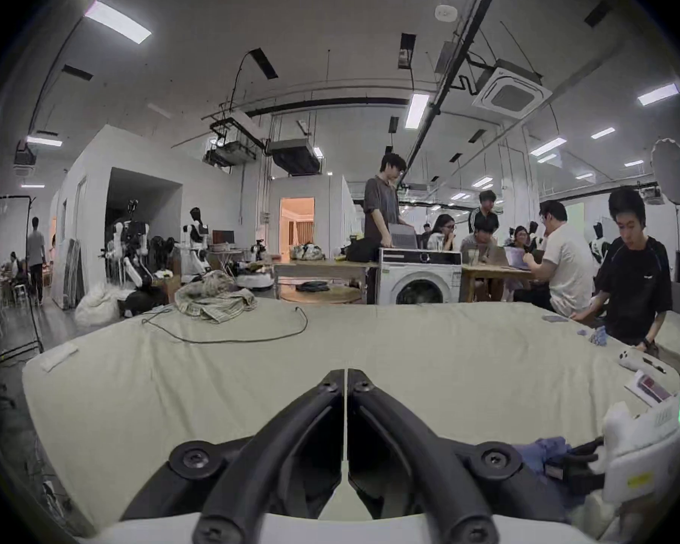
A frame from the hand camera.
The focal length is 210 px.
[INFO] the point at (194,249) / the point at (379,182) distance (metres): 3.2
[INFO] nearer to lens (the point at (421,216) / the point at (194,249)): point at (194,249)
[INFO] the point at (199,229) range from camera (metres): 3.1
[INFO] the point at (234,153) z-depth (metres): 4.7
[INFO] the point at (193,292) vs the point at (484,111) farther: point at (484,111)
